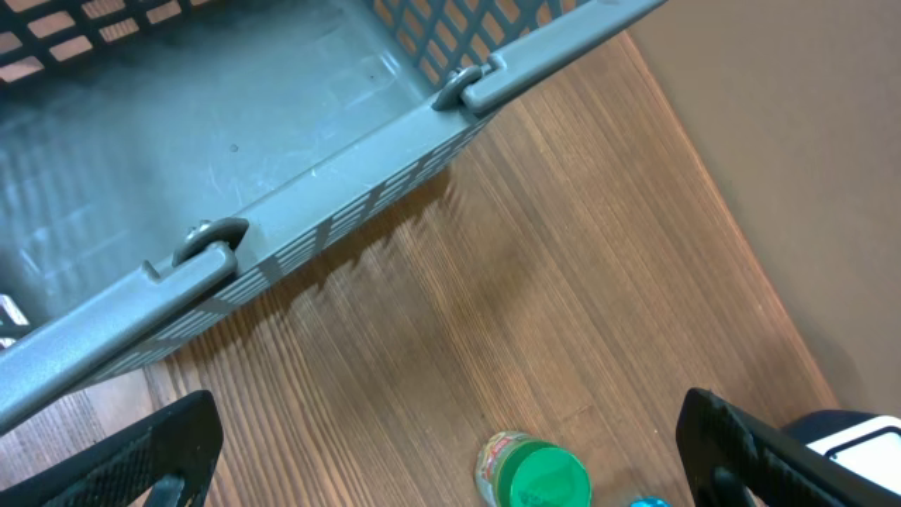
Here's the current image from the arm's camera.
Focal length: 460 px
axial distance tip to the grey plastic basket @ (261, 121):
32.9 cm.
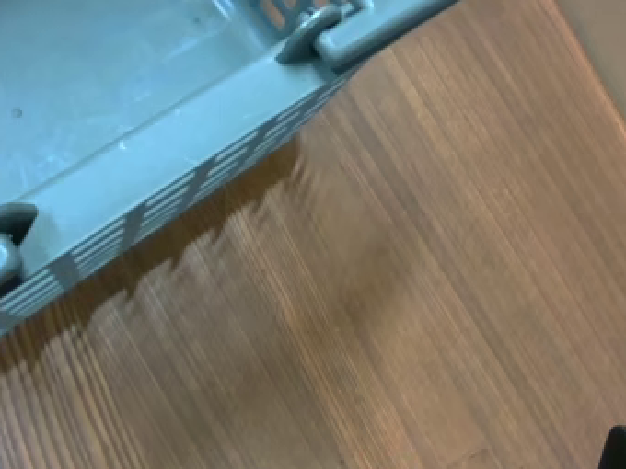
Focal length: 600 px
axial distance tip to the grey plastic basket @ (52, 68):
33.4 cm.
